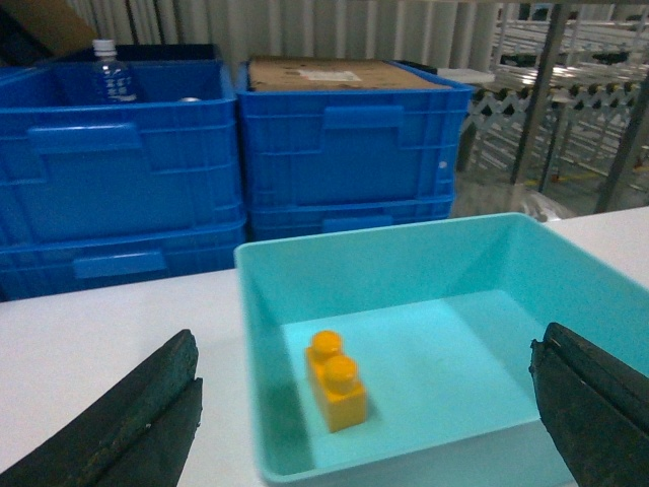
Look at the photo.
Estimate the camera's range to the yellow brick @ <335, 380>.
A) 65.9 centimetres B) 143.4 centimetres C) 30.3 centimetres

C

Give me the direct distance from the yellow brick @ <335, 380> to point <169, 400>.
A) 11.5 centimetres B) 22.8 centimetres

B

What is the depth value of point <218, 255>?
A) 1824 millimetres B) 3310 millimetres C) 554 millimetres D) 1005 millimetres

C

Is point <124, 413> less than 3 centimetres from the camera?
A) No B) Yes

A

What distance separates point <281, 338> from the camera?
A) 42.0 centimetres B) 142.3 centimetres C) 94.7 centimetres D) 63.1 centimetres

A

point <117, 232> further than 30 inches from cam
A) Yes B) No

B

